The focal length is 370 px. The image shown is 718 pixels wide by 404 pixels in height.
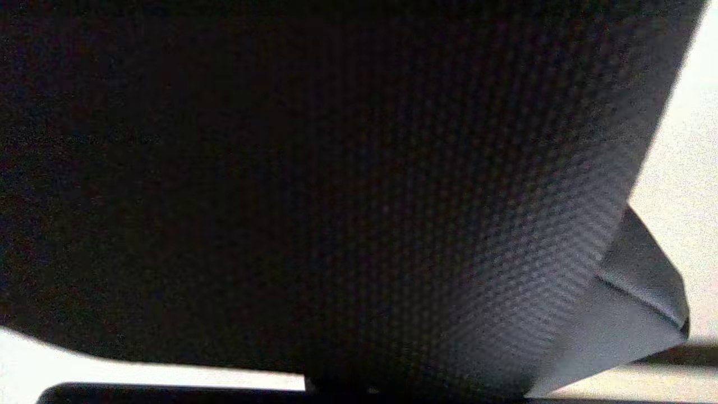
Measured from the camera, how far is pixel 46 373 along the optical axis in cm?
41.7
